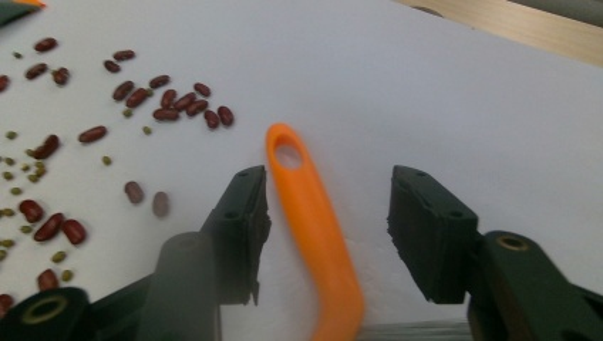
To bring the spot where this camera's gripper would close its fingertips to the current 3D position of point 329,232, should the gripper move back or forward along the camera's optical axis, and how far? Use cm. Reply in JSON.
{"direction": "forward", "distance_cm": 4.5}

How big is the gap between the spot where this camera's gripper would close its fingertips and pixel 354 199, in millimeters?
66

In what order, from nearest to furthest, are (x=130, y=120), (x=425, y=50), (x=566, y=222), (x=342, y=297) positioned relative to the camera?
(x=342, y=297)
(x=566, y=222)
(x=130, y=120)
(x=425, y=50)

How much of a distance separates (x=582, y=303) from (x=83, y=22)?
34.3 cm

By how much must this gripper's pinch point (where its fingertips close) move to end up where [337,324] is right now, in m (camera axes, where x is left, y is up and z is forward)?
(-0.007, -0.062, 0.023)

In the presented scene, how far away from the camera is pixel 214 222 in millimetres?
75

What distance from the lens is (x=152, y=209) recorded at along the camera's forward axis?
16.7 cm

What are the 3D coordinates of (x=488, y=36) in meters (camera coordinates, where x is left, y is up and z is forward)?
(-0.154, 0.110, 0.253)

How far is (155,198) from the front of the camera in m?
0.170

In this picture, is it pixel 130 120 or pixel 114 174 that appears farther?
pixel 130 120

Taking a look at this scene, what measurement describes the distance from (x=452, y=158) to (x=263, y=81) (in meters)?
0.137

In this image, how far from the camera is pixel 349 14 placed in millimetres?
265

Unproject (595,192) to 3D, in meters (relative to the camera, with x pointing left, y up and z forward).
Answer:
(-0.170, -0.013, 0.177)

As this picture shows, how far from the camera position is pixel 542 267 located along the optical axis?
0.187 feet

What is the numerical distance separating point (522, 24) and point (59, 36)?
0.413 meters

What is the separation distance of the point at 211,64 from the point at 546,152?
23.5cm

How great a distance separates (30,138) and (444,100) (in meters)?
0.273

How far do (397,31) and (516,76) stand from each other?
0.096 metres

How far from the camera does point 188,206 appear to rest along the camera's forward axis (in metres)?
0.170

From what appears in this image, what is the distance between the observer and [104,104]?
21.0cm

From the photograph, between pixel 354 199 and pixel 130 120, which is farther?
pixel 130 120

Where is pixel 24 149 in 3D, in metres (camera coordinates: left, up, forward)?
(0.170, 0.012, 0.189)

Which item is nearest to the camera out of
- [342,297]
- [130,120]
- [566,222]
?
[342,297]

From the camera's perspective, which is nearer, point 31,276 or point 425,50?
point 31,276

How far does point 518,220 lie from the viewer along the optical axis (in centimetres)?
16.8

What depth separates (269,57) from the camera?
0.777ft

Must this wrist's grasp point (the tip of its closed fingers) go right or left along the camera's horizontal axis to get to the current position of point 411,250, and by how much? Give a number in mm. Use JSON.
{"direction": "right", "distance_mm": 20}
